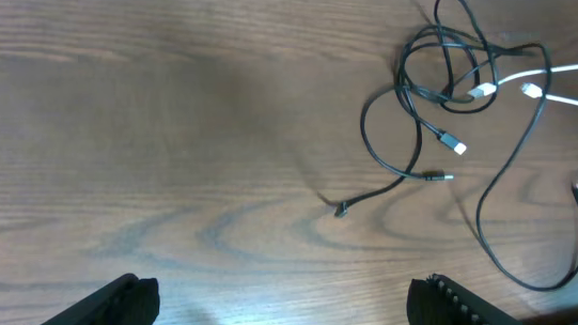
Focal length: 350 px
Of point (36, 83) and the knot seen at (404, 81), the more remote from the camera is the knot seen at (404, 81).
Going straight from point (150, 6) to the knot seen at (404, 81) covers 14 inches.
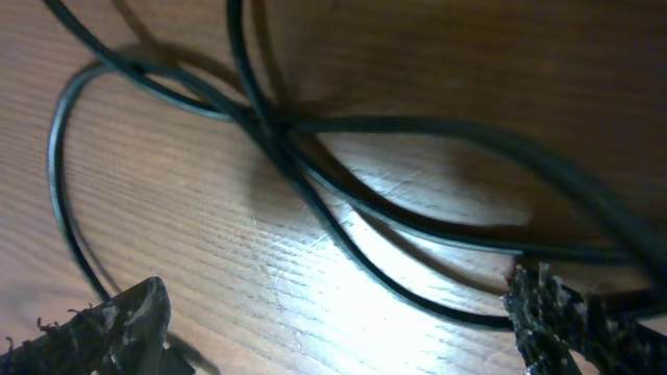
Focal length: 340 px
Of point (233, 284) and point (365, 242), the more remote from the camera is point (233, 284).
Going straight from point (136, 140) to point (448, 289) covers 5 inches.
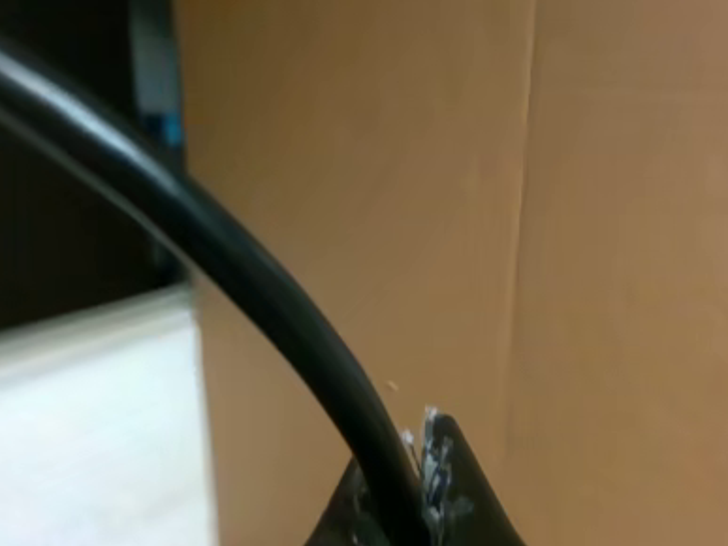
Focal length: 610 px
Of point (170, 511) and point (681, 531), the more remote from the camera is point (170, 511).
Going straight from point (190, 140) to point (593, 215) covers 16 inches.
